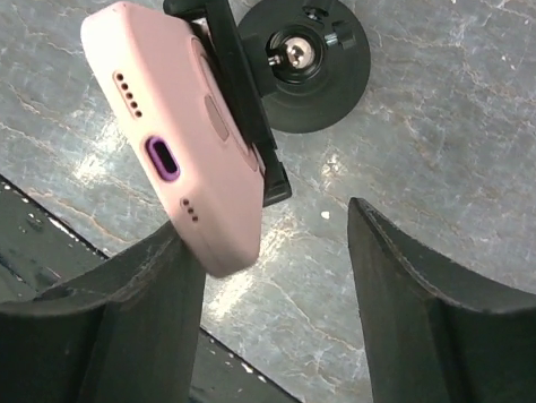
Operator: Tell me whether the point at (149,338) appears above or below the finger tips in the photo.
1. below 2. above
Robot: 1.
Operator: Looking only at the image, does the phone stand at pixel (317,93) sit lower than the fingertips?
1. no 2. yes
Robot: 1.
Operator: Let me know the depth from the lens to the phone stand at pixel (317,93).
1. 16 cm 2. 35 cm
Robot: 2.
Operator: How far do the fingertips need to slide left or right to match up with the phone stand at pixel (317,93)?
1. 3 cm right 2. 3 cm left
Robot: 1.
